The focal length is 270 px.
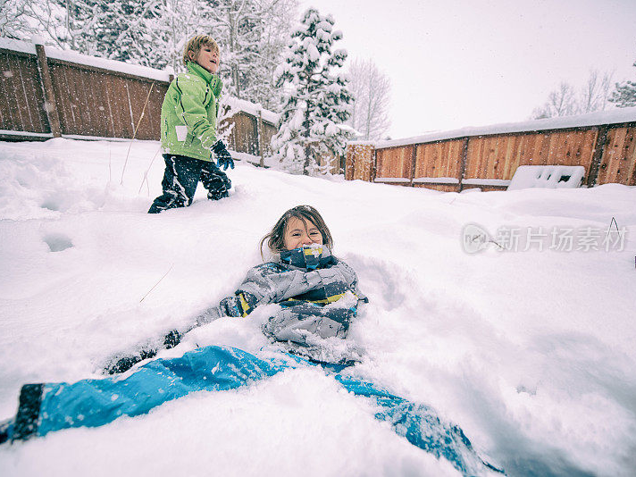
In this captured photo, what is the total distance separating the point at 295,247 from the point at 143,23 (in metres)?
16.2

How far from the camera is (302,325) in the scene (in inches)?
53.8

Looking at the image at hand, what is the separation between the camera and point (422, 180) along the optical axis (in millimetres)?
8460

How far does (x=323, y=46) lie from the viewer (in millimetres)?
8027

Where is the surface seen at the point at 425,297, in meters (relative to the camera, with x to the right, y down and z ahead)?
(0.61, 0.34, 1.57)

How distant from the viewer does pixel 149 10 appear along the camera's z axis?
11701 millimetres

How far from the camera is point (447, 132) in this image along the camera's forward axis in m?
7.66

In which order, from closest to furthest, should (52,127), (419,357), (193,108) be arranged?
(419,357) < (193,108) < (52,127)

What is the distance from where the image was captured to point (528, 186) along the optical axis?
5755 mm

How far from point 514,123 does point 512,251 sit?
235 inches

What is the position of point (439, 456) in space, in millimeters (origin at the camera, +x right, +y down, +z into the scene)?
(326, 594, 747)

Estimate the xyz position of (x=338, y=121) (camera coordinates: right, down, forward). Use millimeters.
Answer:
(604, -3764, 8679)

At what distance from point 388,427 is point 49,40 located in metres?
15.7

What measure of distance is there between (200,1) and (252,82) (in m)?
3.84

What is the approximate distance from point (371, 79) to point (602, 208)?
80.5 feet

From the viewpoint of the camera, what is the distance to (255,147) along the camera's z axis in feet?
34.3

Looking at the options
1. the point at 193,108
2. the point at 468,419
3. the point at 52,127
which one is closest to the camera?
the point at 468,419

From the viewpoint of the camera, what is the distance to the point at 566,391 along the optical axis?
1.04 meters

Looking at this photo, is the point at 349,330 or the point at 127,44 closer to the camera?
the point at 349,330

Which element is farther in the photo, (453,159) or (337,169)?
(337,169)

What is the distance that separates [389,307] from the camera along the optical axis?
65.4 inches

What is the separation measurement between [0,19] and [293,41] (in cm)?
812

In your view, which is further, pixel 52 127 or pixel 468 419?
pixel 52 127
